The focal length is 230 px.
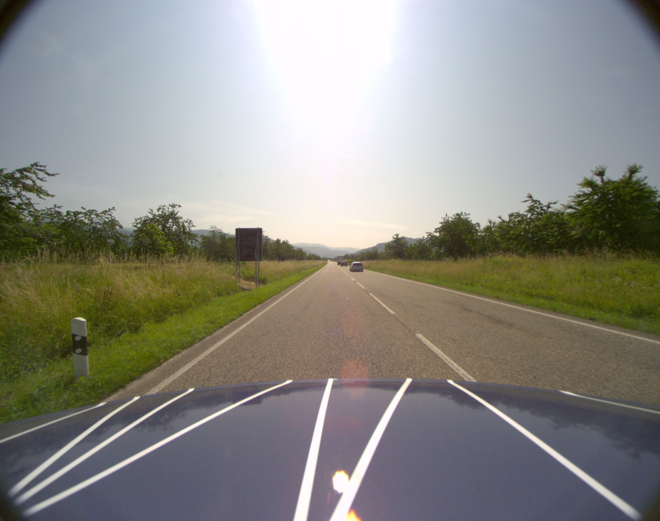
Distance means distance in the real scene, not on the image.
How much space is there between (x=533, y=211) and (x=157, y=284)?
31.6 m

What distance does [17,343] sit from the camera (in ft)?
12.6

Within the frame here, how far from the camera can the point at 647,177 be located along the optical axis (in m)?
14.5

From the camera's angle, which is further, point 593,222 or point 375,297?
point 593,222

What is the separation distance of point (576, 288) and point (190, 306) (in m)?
14.0

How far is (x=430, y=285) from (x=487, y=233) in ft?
74.7

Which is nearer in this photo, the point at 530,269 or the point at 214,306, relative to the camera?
the point at 214,306

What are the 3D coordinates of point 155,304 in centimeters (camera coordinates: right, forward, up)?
(-501, 660, -118)

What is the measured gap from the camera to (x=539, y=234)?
21.2 metres

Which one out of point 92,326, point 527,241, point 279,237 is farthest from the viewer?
point 279,237

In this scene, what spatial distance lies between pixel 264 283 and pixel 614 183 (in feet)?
83.6

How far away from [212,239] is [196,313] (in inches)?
2840

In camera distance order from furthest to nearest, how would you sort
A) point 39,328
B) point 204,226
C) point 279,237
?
point 279,237 > point 204,226 > point 39,328

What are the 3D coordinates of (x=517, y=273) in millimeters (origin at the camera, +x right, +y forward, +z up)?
(9038, 11254, -516)

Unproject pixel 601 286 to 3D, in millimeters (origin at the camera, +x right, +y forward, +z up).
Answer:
(8963, 7683, -774)

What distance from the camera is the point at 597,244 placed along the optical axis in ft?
55.2

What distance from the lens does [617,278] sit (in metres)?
8.09

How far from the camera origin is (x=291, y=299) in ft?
34.3

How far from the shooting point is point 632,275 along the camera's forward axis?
8042mm

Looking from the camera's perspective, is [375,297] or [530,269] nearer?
[375,297]

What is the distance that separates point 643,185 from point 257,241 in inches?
971

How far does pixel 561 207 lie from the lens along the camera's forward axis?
1689 cm

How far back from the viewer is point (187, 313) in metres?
7.43
